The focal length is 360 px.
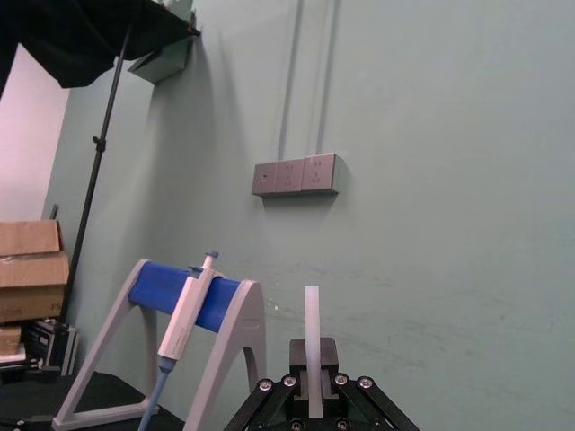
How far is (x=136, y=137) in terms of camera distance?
1.620m

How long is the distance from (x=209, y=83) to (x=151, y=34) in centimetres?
24.6

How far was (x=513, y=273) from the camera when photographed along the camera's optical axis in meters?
0.580

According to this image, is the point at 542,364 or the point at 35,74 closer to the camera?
the point at 542,364

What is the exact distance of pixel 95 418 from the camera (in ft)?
1.851

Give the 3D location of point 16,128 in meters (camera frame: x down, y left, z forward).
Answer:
(-0.600, 1.779, 2.272)

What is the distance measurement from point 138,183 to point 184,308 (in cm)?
121.3

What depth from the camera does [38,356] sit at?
155.0 centimetres

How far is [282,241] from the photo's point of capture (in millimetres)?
921

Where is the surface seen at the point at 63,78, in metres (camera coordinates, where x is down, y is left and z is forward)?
(-0.478, 0.761, 1.171)

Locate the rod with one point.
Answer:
(313,337)

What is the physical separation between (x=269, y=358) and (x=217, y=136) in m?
0.732

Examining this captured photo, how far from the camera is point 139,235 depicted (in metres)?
1.421

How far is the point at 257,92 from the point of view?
110.3cm

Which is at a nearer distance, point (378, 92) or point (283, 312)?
point (378, 92)

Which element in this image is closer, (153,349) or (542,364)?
(542,364)

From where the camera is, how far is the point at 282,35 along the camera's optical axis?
107.7cm

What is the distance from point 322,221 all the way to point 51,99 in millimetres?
2483
